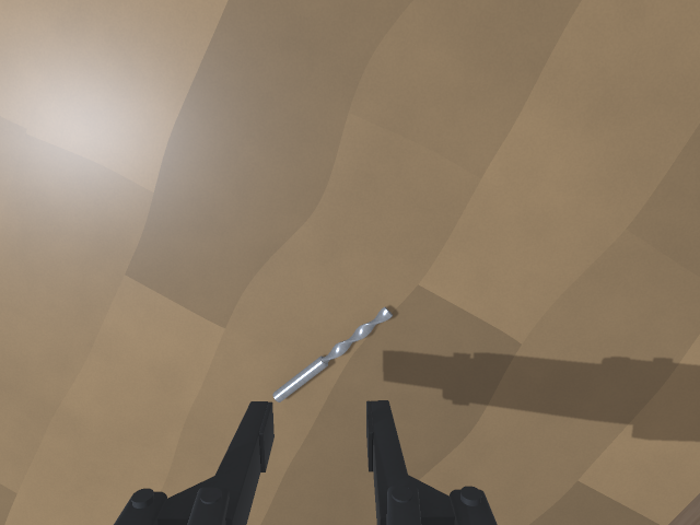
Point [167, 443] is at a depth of 9 inches.
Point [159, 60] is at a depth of 7 inches.
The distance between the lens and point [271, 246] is 7 inches.
